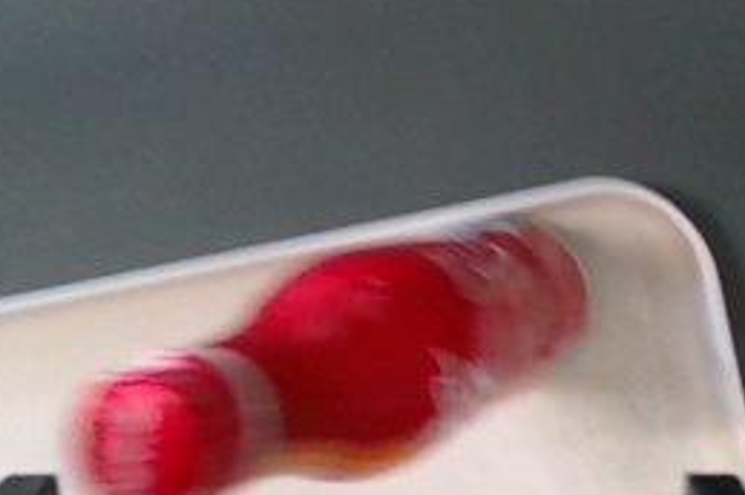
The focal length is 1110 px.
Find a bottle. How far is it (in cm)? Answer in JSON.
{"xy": [389, 341], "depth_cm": 22.0}
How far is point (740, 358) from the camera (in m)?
0.337
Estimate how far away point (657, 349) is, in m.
0.342
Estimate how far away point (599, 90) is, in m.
0.358
